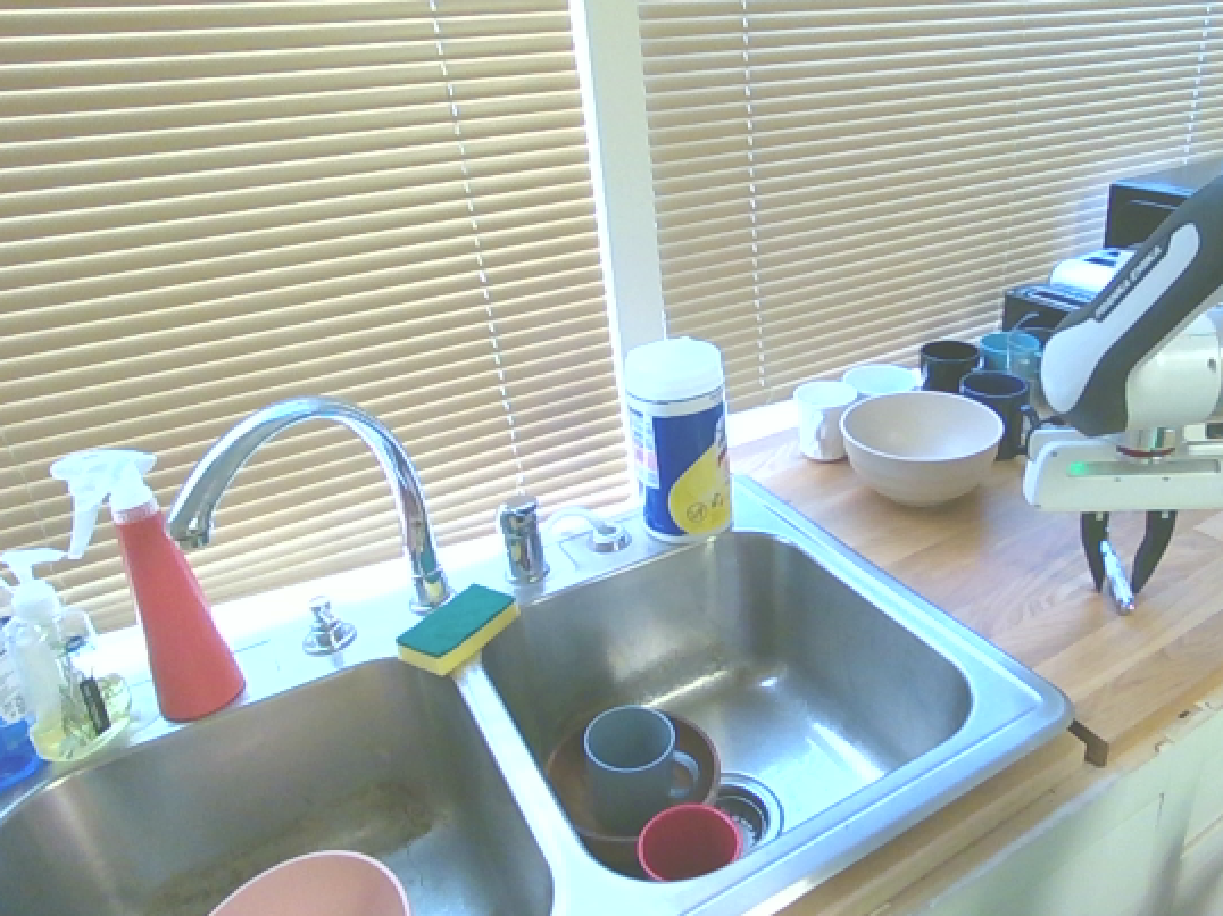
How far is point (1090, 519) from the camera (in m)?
0.866
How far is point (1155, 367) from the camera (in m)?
0.670
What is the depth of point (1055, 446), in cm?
83.1
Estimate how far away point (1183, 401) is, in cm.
67.9
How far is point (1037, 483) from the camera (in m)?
0.846
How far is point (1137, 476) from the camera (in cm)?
83.8
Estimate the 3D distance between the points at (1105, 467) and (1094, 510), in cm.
4.5
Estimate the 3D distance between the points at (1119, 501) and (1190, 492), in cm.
6.3
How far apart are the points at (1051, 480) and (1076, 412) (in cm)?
17.0
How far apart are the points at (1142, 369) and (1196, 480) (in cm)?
24.8
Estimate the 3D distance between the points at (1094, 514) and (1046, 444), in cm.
9.3
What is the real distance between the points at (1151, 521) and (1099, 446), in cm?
10.8
